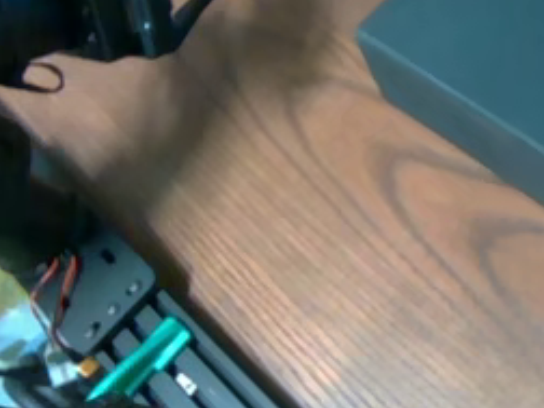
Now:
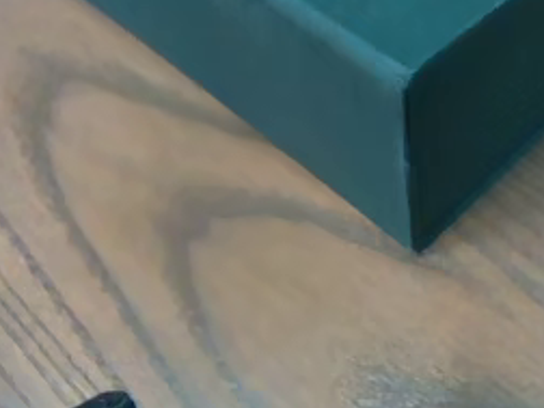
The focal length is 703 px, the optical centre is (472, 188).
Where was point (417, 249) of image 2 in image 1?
out of view
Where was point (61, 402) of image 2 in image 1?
[447, 333]
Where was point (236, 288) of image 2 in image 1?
[515, 272]
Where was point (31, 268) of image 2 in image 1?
[412, 269]
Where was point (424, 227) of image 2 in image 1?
out of view
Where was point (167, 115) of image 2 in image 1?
[455, 175]
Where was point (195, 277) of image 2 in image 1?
[494, 268]
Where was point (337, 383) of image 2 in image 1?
out of view
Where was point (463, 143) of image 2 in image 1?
out of view
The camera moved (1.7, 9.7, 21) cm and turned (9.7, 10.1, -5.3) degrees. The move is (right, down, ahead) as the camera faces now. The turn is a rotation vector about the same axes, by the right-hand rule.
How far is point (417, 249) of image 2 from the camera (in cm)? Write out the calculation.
Match in image 1: out of view, so can't triangulate
Depth ≈ 23.5 cm
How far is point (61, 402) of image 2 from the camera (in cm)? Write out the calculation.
Match in image 1: (447, 333)
Lens distortion: small
Without the rotation = (447, 333) rotated by (-9.7, -10.1, 5.3) degrees = (296, 459)
Parallax in x = 296 − 61 = 235 px
Pixels from centre = 296 − 472 = -176 px
Depth = (focal length × move right − pixels from centre × move ahead) ÷ parallax = (703 × 1.7 − (-176) × 21) ÷ 235 = (1195.1 − (-3696)) ÷ 235 = 4891.1 ÷ 235 = 20.8 cm
